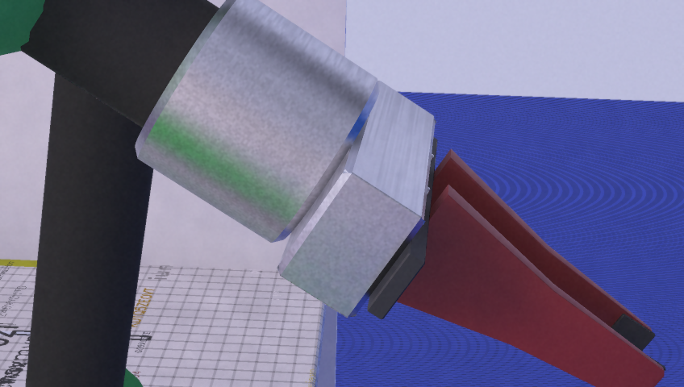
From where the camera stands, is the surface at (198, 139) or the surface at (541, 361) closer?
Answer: The surface at (198, 139).
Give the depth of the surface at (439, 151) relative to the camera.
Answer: 13.1 feet.
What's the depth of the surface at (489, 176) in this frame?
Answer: 12.3 feet.
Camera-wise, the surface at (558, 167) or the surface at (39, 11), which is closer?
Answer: The surface at (39, 11).
